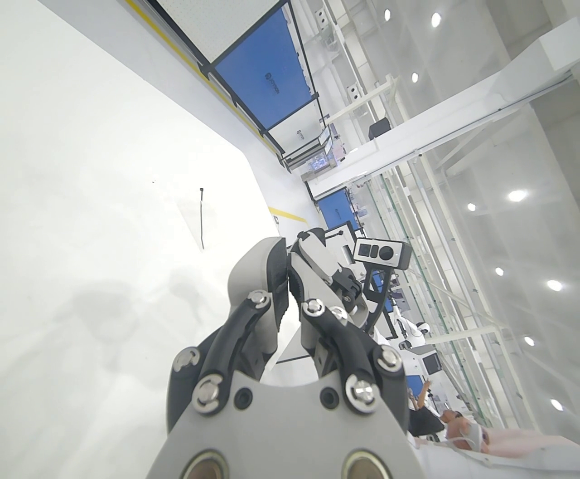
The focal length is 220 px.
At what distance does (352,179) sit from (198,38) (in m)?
3.068

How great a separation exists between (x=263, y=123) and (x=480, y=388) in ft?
22.613

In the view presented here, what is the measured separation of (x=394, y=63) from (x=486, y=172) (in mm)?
2825

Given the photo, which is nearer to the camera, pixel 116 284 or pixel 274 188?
pixel 116 284

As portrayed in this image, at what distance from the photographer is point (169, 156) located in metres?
0.352

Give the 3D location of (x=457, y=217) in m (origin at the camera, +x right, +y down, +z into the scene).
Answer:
(3.577, -0.750, 4.267)

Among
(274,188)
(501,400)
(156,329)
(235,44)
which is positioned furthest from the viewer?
(501,400)

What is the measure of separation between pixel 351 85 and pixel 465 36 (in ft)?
7.239

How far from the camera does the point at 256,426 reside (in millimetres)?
57

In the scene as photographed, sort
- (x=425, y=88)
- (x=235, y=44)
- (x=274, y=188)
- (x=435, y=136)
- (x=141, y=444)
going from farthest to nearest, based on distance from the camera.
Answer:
(x=425, y=88) > (x=435, y=136) > (x=274, y=188) > (x=235, y=44) > (x=141, y=444)

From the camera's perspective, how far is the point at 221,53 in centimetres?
189.5

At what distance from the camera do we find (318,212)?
15.946ft

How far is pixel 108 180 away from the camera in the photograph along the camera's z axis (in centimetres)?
24.2

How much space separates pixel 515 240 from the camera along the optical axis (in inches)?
128.04

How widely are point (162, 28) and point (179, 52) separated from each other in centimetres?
17.1

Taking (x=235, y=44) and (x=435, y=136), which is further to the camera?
(x=435, y=136)

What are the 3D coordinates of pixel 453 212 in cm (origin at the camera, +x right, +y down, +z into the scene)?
(352.1, -86.2, 430.4)

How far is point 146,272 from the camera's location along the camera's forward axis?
0.795 ft

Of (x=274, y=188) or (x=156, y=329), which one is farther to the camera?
(x=274, y=188)

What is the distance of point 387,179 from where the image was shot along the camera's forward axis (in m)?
4.902

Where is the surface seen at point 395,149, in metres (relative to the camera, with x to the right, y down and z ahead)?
(1.843, -1.779, 3.484)

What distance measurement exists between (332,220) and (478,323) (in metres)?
3.934

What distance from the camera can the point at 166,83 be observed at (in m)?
1.442
